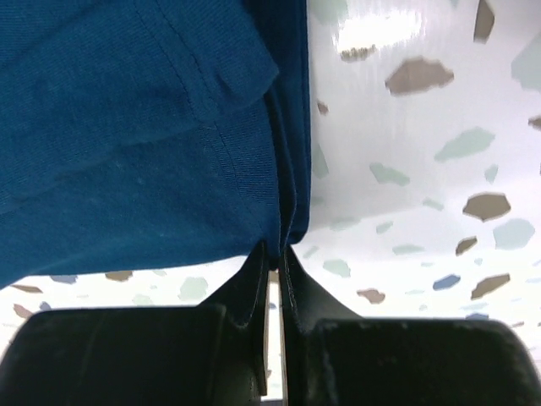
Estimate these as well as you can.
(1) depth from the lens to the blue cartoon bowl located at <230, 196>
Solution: not in the image
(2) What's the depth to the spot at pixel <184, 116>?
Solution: roughly 0.113 meters
